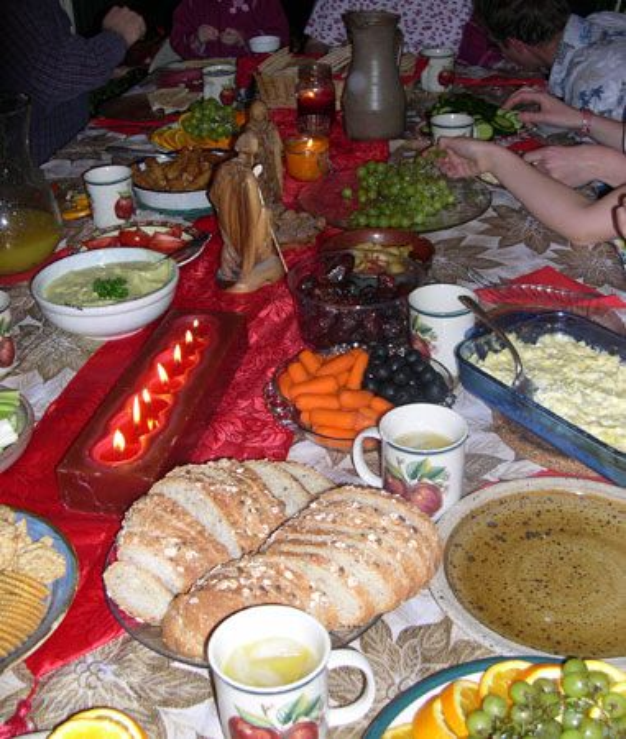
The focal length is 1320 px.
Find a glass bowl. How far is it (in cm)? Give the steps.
Position in the image: (334, 442)
Endpoints: (271, 413), (449, 373)
Span in the image = √((449 − 271)² + (413 − 373)²) = 182 px
True span ≈ 20.2 cm
Depth = focal length × true span / span in the image = 1320 × 20.2 / 182 = 146.5 cm
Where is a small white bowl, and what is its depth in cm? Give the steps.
Position in the image: (104, 314)
Endpoints: (35, 298), (173, 296)
Span in the image = √((173 − 35)² + (298 − 296)²) = 138 px
True span ≈ 16.7 cm
Depth = focal length × true span / span in the image = 1320 × 16.7 / 138 = 159.7 cm
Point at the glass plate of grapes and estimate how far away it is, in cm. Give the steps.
Position in the image: (395, 197)
Endpoints: (299, 196), (490, 199)
Span in the image = √((490 − 299)² + (199 − 196)²) = 191 px
True span ≈ 28.0 cm
Depth = focal length × true span / span in the image = 1320 × 28.0 / 191 = 193.5 cm
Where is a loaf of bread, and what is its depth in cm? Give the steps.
Position in the image: (317, 569)
Endpoints: (163, 621), (436, 529)
Span in the image = √((436 − 163)² + (621 − 529)²) = 288 px
True span ≈ 25.5 cm
Depth = focal length × true span / span in the image = 1320 × 25.5 / 288 = 116.9 cm
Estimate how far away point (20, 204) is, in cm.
182.7
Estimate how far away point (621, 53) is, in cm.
225.1
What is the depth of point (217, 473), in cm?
128.5
